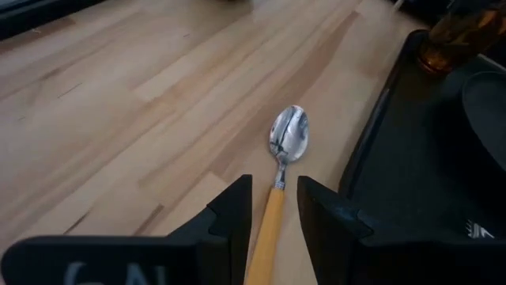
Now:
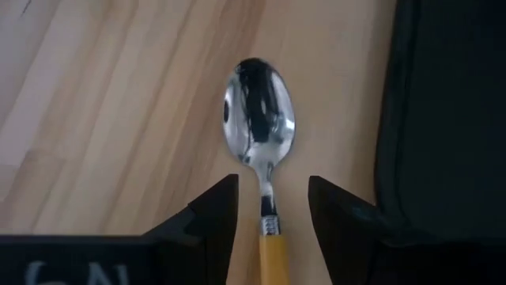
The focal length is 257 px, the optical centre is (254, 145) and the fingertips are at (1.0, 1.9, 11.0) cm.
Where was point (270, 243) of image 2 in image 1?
[276, 193]
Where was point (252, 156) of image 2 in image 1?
[278, 153]
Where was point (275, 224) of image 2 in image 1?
[282, 185]
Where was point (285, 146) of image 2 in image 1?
[299, 154]
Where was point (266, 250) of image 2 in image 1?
[273, 196]
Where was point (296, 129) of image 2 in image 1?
[307, 147]
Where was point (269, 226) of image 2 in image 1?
[279, 185]
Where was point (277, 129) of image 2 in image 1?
[297, 145]
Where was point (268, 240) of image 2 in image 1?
[276, 190]
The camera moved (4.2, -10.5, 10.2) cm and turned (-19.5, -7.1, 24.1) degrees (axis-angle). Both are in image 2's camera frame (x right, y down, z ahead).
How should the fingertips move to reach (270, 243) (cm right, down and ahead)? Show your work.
In image 1: (276, 193)
Lens distortion: small
With the camera's turn undone = (276, 193) rotated by (19.5, 7.1, -24.1) degrees = (308, 87)
Shift in y = 87 - 243 = -156 px
Pixels from centre = 87 - 145 = -58 px
Depth = (focal length × move down - pixels from centre × move ahead) / shift = (257 × (-10.5) - (-58) × 10.2) / (-156) = (-2698.5 - (-591.6)) / (-156) = -2106.9 / (-156) = 13.5 cm
Right of the camera = (x - centre x) × depth / focal length = (270 - 254) × 13.5 / 257 = 0.8 cm
Down from the camera = (y - centre y) × depth / focal length = (243 - 145) × 13.5 / 257 = 5.1 cm
Offset = (right, down, depth) - fingertips = (0.8, 5.1, 13.5) - (1.0, 1.9, 11.0) = (-0.2, 3.2, 2.5) cm
Between the fingers? no
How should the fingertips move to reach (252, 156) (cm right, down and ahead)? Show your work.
In image 1: (278, 153)
Lens distortion: small
With the camera's turn undone = (278, 153) rotated by (19.5, 7.1, -24.1) degrees = (294, 46)
Shift in y = 46 - 156 = -110 px
Pixels from centre = 46 - 145 = -99 px
Depth = (focal length × move down - pixels from centre × move ahead) / shift = (257 × (-10.5) - (-99) × 10.2) / (-110) = (-2698.5 - (-1009.8)) / (-110) = -1688.7 / (-110) = 15.4 cm
Right of the camera = (x - centre x) × depth / focal length = (252 - 254) × 15.4 / 257 = -0.1 cm
Down from the camera = (y - centre y) × depth / focal length = (156 - 145) × 15.4 / 257 = 0.7 cm
Offset = (right, down, depth) - fingertips = (-0.1, 0.7, 15.4) - (1.0, 1.9, 11.0) = (-1.1, -1.2, 4.4) cm
Between the fingers? no
